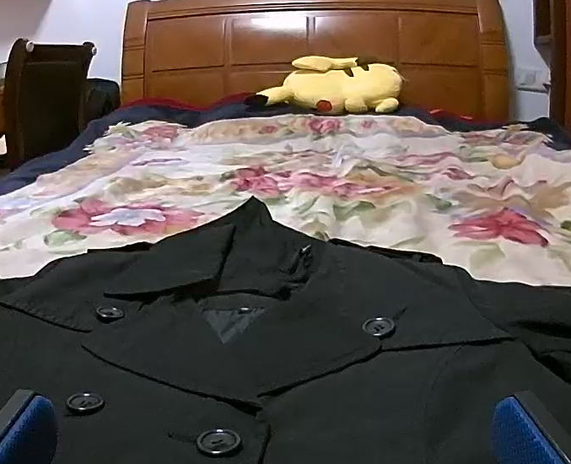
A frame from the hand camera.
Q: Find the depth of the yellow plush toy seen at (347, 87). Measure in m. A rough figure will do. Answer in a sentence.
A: It's 1.5 metres away.
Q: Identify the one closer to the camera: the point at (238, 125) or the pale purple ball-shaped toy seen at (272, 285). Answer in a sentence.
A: The camera can't see the pale purple ball-shaped toy from here.
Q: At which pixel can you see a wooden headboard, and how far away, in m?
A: (312, 35), 1.7 metres
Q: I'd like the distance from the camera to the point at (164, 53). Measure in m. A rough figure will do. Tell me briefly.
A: Approximately 1.7 metres.
